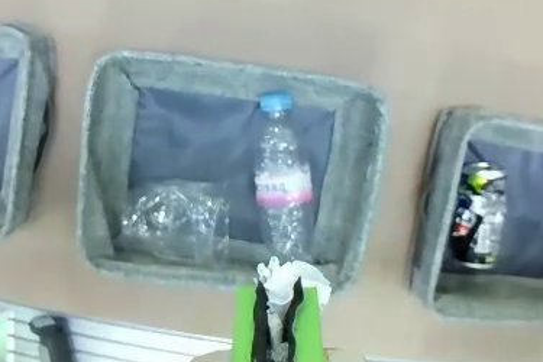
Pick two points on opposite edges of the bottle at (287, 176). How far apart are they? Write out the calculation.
Physical span ≈ 5.6 cm
Edge pixels: (255, 176), (310, 176)
Span in the image = 310 − 255 = 55 px
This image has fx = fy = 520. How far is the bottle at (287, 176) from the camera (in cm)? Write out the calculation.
Distance from the camera = focal length × physical span / span in the image = 520 × 5.6 / 55 = 52.9 cm
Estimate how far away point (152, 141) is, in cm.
55.6
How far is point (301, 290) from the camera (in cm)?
14.1
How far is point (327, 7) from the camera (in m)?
0.540
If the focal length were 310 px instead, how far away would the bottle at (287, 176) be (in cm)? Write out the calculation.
Distance from the camera = focal length × physical span / span in the image = 310 × 5.6 / 55 = 31.6 cm
